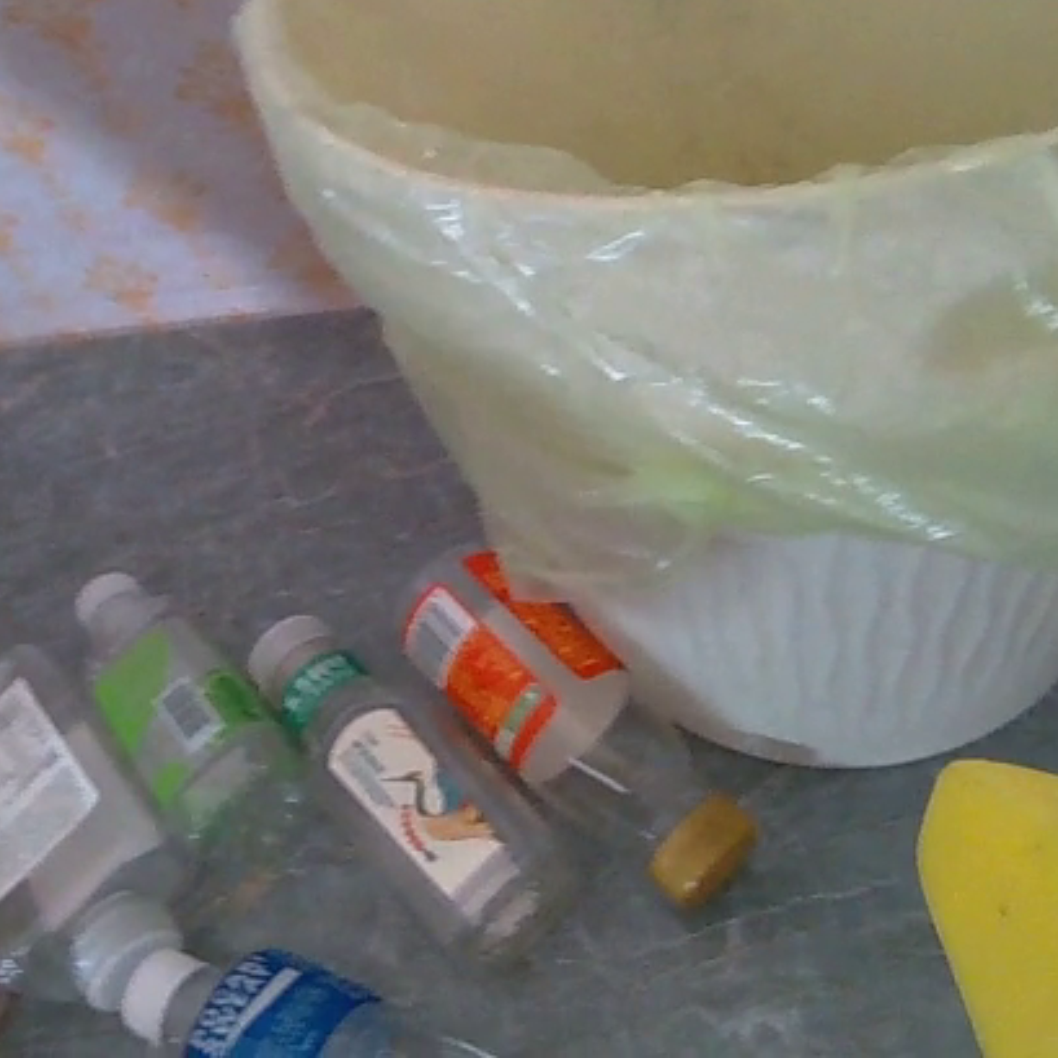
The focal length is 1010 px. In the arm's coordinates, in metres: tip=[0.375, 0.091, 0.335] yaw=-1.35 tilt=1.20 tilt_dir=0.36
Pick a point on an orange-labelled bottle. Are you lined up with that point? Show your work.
Orange-labelled bottle: pixel (510, 655)
Spot straight below the gripper: below the image
Offset right in the image ≈ -0.049 m
Offset up in the image ≈ 0.156 m
Image right, in the arm's axes = (cos(yaw), sin(yaw)) = (cos(-1.35), sin(-1.35)) = (0.219, -0.976)
Image up, in the arm's axes = (-sin(yaw), cos(yaw)) = (0.976, 0.219)
Move = offset right · image right + offset up · image up = -0.049 · (0.219, -0.976) + 0.156 · (0.976, 0.219) = (0.142, 0.082) m
New position = tip + move = (0.375, 0.091) + (0.142, 0.082) = (0.517, 0.173) m
Length of the move = √(0.142² + 0.082²) = 0.164 m
Lined up (within 0.02 m)? 0.164 ≥ 0.02, so no
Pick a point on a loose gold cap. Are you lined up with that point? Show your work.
Loose gold cap: pixel (699, 852)
Spot straight below the gripper: below the image
Offset right in the image ≈ 0.006 m
Offset up in the image ≈ 0.083 m
Image right, in the arm's axes = (cos(yaw), sin(yaw)) = (cos(-1.35), sin(-1.35)) = (0.219, -0.976)
Image up, in the arm's axes = (-sin(yaw), cos(yaw)) = (0.976, 0.219)
Move = offset right · image right + offset up · image up = 0.006 · (0.219, -0.976) + 0.083 · (0.976, 0.219) = (0.082, 0.012) m
New position = tip + move = (0.375, 0.091) + (0.082, 0.012) = (0.457, 0.103) m
Length of the move = √(0.082² + 0.012²) = 0.083 m
Lined up (within 0.02 m)? 0.083 ≥ 0.02, so no
